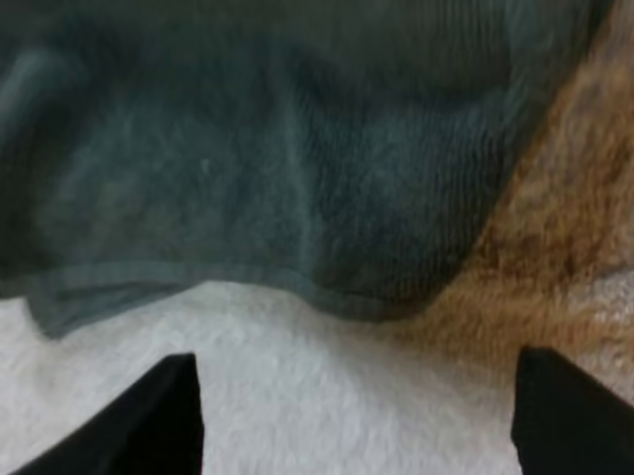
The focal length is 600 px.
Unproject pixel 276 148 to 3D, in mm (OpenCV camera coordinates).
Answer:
(-17, -35, 215)

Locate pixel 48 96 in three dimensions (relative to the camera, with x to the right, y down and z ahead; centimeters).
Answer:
(-10.7, -5.8, 23.5)

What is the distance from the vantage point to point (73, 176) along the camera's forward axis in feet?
0.78

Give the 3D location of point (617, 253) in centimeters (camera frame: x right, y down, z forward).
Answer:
(9.2, 0.2, 19.0)

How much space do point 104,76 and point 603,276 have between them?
18.9cm

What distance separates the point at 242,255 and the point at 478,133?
95 mm

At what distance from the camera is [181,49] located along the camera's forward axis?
0.720ft

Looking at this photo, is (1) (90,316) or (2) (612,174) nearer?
(2) (612,174)

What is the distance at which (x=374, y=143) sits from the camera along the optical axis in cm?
20.5

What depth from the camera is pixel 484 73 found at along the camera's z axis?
0.19 meters

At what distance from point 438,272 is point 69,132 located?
0.15 metres

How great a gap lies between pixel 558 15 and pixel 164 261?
0.16 meters

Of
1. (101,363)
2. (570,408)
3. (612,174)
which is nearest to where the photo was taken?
(570,408)

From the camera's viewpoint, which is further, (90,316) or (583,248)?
(90,316)

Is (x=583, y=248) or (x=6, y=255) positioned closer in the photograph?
(x=583, y=248)

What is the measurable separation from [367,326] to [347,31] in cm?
10.1

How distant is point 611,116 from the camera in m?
0.19

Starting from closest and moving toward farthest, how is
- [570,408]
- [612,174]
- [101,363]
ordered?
[570,408], [612,174], [101,363]

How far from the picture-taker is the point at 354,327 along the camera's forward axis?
0.21 m

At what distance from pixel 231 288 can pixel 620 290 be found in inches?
5.24

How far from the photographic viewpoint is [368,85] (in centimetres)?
20.3

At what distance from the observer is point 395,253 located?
8.11 inches

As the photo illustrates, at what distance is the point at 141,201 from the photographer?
0.23m
